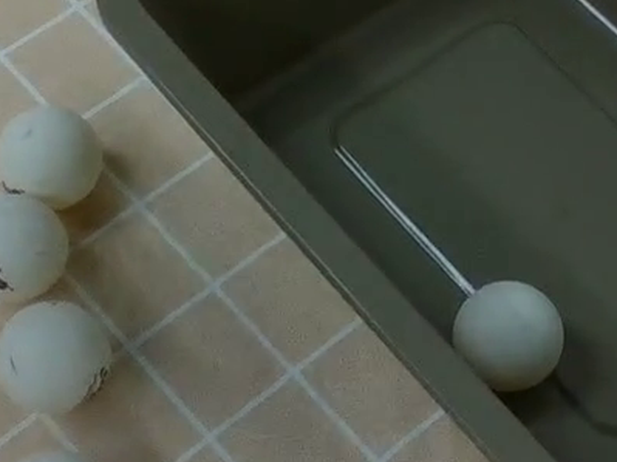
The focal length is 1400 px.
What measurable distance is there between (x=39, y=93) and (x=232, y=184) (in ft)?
0.301

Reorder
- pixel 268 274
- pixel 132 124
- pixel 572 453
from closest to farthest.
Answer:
pixel 572 453 → pixel 268 274 → pixel 132 124

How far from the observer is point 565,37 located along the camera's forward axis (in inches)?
23.28

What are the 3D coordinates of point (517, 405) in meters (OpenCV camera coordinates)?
(0.076, 0.064, 0.510)

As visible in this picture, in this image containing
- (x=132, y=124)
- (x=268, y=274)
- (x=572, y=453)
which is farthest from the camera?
(x=132, y=124)

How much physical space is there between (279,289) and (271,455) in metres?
0.067

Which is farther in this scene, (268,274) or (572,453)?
(268,274)

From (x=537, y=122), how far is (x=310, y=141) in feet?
0.307

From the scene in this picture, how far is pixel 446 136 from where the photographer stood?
56.8 centimetres

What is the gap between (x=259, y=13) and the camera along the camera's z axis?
557 millimetres

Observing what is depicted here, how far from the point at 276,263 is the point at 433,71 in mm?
110

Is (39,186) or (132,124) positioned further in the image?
(132,124)

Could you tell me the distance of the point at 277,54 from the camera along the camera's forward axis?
578mm

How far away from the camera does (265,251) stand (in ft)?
1.792

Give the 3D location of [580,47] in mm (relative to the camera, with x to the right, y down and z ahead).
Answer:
(115, -78, 589)

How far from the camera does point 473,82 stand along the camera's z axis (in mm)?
581

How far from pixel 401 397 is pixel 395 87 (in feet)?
0.452

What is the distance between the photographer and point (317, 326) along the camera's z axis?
0.529m

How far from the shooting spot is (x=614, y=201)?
21.72 inches

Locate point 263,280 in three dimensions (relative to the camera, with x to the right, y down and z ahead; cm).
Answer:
(-1.7, 1.9, 54.0)

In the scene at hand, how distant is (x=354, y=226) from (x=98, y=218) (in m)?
0.100

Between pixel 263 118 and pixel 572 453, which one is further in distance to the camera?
pixel 263 118

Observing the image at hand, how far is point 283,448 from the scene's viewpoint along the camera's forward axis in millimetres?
506
